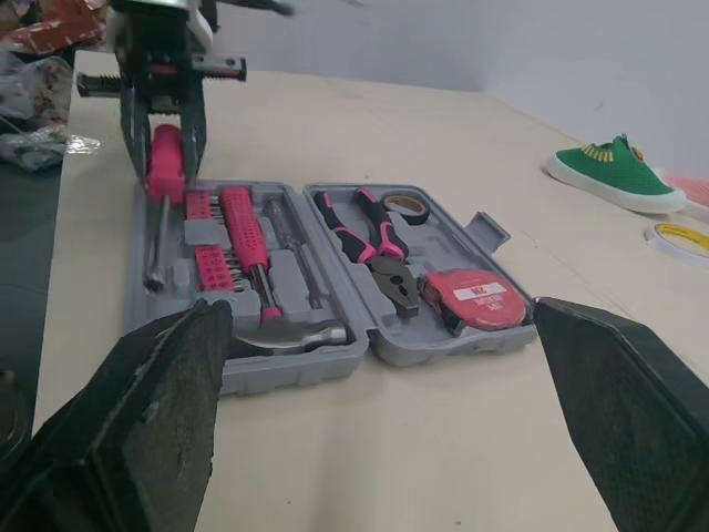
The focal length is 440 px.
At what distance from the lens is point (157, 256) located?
255 millimetres

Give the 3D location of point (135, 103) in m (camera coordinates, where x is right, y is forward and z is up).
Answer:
(-0.135, 0.264, 0.100)

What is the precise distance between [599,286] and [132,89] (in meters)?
0.395

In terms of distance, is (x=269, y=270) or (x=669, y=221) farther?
(x=669, y=221)

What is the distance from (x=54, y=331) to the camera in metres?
0.221

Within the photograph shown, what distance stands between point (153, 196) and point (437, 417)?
0.713ft

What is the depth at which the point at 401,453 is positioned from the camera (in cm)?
20.7

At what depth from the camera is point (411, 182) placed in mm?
483

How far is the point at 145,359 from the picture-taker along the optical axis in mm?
65

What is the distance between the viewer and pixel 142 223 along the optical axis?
0.928ft

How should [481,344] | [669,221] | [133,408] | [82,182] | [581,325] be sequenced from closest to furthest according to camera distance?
[133,408] < [581,325] < [481,344] < [82,182] < [669,221]

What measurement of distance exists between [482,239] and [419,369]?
151mm

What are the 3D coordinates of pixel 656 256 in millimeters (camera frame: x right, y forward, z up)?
(329, 470, 12)

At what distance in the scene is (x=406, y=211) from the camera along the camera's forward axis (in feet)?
1.281

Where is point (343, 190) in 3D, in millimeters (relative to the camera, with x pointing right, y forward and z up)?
(-11, 384, 68)

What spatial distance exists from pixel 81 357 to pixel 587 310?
22.4 cm

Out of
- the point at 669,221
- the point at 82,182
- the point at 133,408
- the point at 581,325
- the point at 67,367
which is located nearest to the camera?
the point at 133,408

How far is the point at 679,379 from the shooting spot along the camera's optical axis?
6.1cm

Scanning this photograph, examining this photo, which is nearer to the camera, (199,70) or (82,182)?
(199,70)

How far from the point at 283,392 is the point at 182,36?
0.218 meters

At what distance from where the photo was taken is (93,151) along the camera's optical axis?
38.8cm

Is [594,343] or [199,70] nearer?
[594,343]

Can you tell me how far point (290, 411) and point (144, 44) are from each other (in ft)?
0.752
